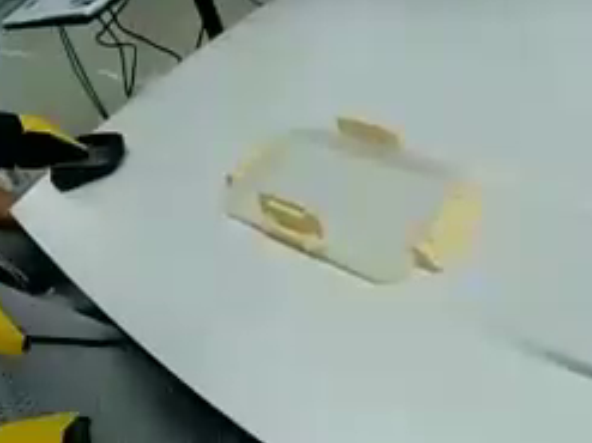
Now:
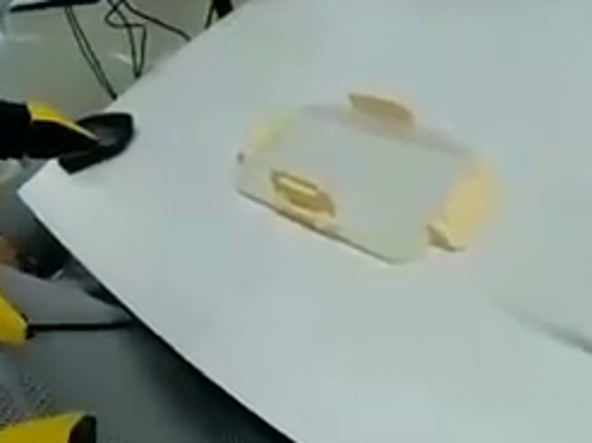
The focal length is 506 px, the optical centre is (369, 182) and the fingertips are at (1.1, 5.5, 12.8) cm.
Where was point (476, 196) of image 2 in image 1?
[460, 218]
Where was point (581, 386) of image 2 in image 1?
[566, 404]
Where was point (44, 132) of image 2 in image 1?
[35, 143]
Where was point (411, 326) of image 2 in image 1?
[396, 346]
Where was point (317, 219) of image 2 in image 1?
[305, 240]
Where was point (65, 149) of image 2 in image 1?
[57, 159]
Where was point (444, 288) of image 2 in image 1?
[429, 309]
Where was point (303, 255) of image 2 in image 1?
[290, 276]
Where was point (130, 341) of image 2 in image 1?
[122, 358]
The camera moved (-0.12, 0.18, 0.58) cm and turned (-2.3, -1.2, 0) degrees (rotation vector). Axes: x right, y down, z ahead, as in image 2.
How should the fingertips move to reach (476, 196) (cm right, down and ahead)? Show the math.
Same point in image 1: (460, 218)
Lens distortion: small
Without the rotation = (460, 218) rotated by (2.3, 1.2, 0) degrees = (471, 198)
Disparity in x = 471 − 476 = -5 px, too small to triangulate
Depth by eye ≈ 32.9 cm
Right of the camera = (x − centre x) × depth / focal length = (476 − 369) × 32.9 / 506 = 7.0 cm
Down from the camera = (y − centre y) × depth / focal length = (196 − 182) × 32.9 / 506 = 0.9 cm
Offset = (right, down, depth) − fingertips = (7.0, 0.9, 32.9) − (1.1, 5.5, 12.8) = (5.9, -4.6, 20.1) cm
Between the fingers? no
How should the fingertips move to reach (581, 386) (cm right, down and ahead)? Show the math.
Same point in image 1: (566, 404)
Lens distortion: too large to triangulate
Depth by eye ≈ 22.2 cm
Right of the camera ≈ 10.5 cm
Down from the camera ≈ 10.2 cm
Offset = (right, down, depth) − fingertips = (10.5, 10.2, 22.2) − (1.1, 5.5, 12.8) = (9.4, 4.7, 9.4) cm
Between the fingers? no
